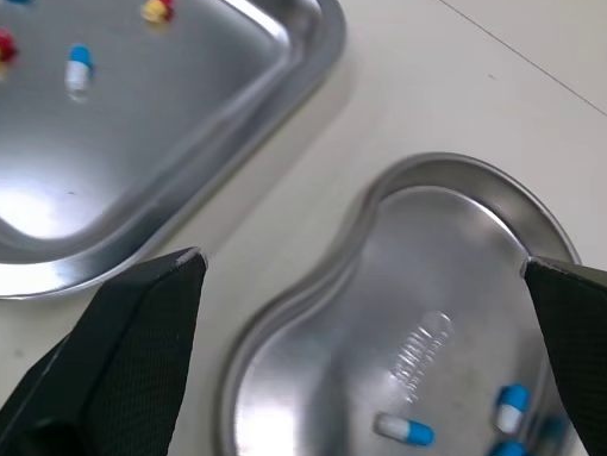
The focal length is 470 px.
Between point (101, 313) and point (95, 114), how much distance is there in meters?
0.156

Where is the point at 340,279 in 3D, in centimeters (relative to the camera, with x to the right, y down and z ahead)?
(1.4, 1.9, 17.2)

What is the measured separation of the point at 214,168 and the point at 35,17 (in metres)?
0.124

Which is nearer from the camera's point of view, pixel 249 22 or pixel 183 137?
pixel 183 137

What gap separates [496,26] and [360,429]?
26.5 cm

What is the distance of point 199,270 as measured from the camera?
3.94 inches

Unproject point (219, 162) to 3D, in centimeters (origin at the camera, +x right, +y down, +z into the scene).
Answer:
(-3.2, -2.4, 17.7)

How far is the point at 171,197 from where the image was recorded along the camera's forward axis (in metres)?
0.168

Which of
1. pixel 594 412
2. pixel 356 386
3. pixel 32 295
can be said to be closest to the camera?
pixel 594 412

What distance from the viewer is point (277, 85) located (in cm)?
20.7

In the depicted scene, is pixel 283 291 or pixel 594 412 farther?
pixel 283 291

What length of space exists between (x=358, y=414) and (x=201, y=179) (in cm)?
10.1

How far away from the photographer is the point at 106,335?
0.064 meters

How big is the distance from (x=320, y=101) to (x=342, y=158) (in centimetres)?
3.4

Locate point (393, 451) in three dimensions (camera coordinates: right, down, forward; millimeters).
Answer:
(31, 78, 157)

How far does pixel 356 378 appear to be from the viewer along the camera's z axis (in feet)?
0.543

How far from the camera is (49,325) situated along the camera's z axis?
0.509 feet

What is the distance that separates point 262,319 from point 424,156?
10.2 centimetres

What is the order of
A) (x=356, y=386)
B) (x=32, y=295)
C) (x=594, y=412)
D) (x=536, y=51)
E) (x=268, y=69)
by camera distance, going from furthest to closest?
(x=536, y=51), (x=268, y=69), (x=356, y=386), (x=32, y=295), (x=594, y=412)

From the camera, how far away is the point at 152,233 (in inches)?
6.20

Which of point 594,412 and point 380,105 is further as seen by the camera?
point 380,105

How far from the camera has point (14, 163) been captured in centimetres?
18.2

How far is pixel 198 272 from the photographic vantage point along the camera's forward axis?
0.099 m
